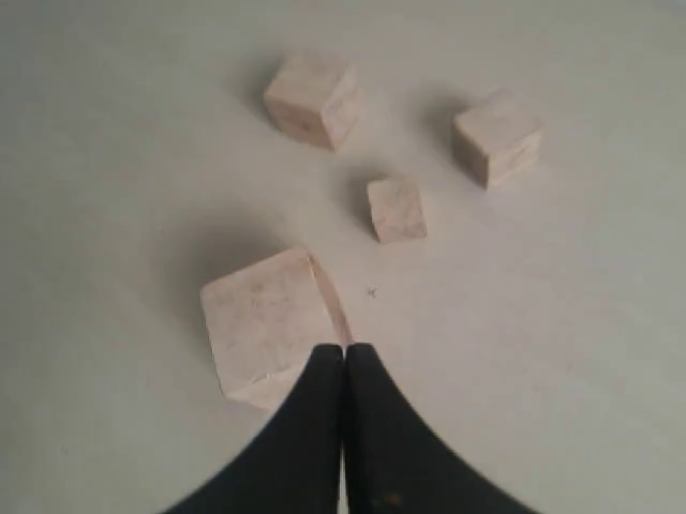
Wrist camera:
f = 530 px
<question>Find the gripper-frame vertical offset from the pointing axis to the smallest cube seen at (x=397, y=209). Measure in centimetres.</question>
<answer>Down 5.0cm.</answer>
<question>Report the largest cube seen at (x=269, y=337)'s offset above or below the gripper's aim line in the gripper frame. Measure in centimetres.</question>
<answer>Down 10.2cm.</answer>
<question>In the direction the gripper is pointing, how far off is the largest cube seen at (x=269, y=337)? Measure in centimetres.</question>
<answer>Around 18.3cm.</answer>
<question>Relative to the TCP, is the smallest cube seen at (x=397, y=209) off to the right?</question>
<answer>Yes.</answer>
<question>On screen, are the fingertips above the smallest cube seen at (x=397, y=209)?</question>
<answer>No.</answer>
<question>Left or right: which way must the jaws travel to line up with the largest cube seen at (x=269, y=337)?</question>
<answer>Left.</answer>
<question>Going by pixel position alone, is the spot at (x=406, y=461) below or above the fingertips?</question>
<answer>Below.</answer>
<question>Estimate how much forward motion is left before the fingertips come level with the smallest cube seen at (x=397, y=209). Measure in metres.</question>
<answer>Around 0.282m.</answer>
